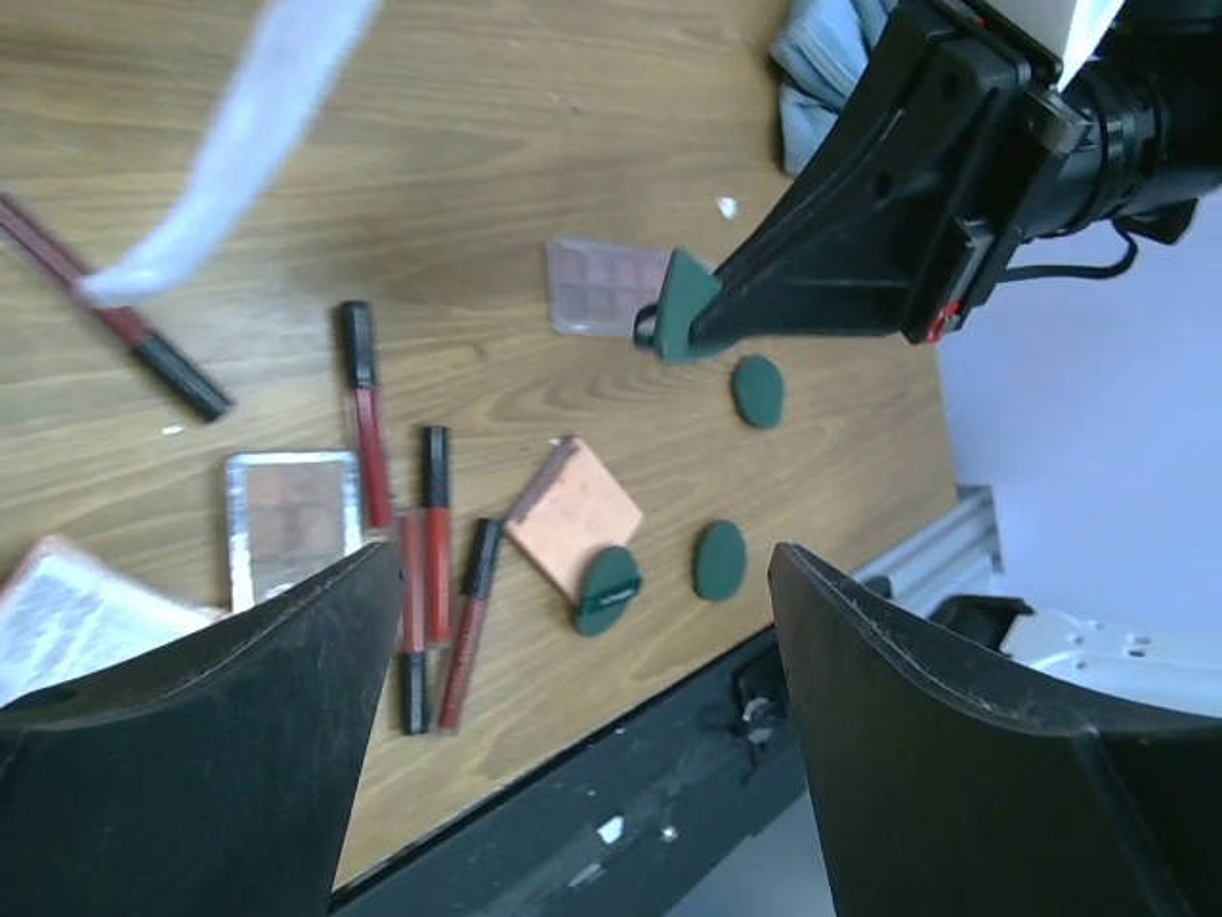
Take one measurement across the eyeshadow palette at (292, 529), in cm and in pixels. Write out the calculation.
Real span ≈ 5.2 cm
Edge pixels: (229, 532), (359, 527)
Span in pixels = √((359 - 229)² + (532 - 527)²) = 130 px
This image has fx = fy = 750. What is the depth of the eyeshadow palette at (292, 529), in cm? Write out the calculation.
Depth = focal length · real span / span in pixels = 750 · 5.2 / 130 = 30.0 cm
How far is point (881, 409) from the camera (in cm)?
63.0
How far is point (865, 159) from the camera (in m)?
0.242
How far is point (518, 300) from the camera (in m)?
0.394
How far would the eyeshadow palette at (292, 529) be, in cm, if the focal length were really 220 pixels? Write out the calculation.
Depth = focal length · real span / span in pixels = 220 · 5.2 / 130 = 8.8 cm
